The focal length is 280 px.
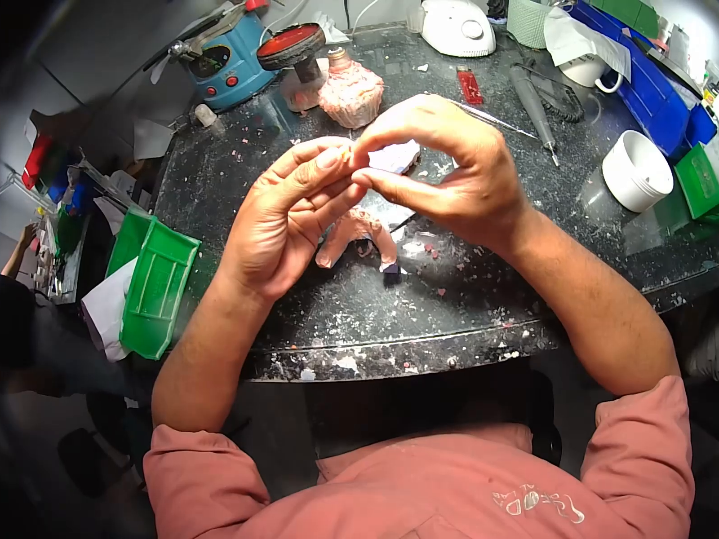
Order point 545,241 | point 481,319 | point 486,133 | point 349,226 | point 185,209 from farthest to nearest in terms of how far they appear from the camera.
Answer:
point 185,209
point 349,226
point 481,319
point 545,241
point 486,133

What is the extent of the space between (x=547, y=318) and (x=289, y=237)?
0.818ft

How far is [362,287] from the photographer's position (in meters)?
0.266

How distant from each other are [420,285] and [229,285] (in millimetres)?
168

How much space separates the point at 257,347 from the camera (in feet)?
0.912

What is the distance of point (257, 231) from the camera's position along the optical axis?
0.186m

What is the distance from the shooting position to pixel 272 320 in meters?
0.280

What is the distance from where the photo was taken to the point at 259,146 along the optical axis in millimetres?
352

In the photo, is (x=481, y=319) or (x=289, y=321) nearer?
(x=481, y=319)

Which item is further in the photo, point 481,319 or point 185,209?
point 185,209

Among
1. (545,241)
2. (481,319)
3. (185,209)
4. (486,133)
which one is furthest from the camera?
(185,209)

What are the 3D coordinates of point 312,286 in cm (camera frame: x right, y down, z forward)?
(-4.8, 1.7, 28.0)

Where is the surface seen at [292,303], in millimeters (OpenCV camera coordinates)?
(-70, 35, 278)

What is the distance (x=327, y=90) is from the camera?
271 mm

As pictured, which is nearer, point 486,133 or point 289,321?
point 486,133

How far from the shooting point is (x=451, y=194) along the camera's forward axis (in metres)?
0.162

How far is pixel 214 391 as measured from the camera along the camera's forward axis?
224 millimetres

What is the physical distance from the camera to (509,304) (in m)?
0.232

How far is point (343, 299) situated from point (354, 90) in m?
0.228

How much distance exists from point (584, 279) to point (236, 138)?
47.3 centimetres

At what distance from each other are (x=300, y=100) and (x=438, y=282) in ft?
1.013

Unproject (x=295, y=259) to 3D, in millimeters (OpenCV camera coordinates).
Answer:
(-53, -9, 224)

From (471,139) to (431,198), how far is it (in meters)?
0.046
